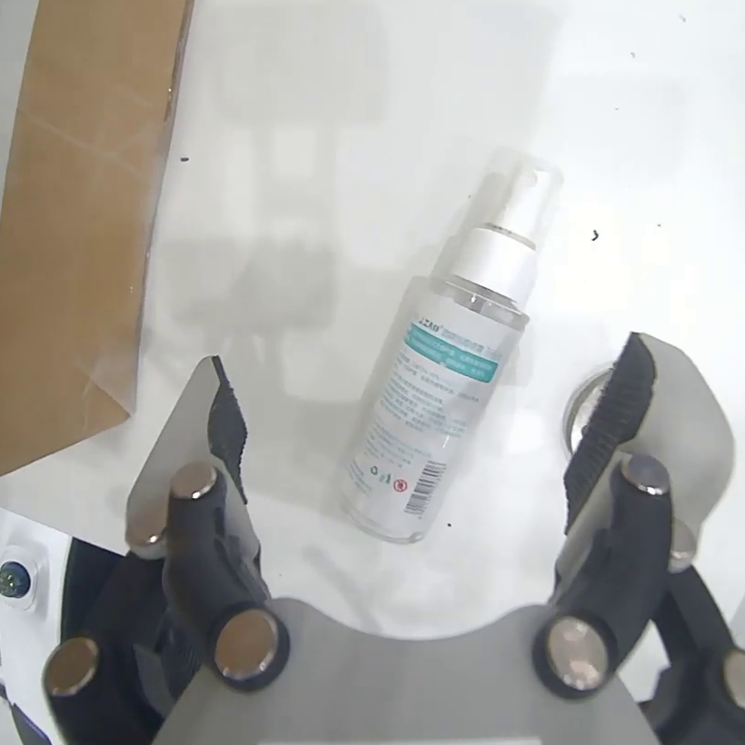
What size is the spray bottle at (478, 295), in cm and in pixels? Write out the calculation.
True size ≈ 15.0 cm
Edge pixels: (367, 530), (541, 165)
Size in pixels = √((541 - 367)² + (530 - 165)²) = 404 px
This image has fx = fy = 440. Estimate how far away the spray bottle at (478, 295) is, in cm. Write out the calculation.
Depth = focal length · true size / size in pixels = 440 · 15.0 / 404 = 16.3 cm
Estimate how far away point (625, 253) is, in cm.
17.3
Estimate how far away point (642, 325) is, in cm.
17.7
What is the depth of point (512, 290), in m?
0.153
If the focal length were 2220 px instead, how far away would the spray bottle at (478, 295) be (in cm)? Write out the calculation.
Depth = focal length · true size / size in pixels = 2220 · 15.0 / 404 = 82.4 cm
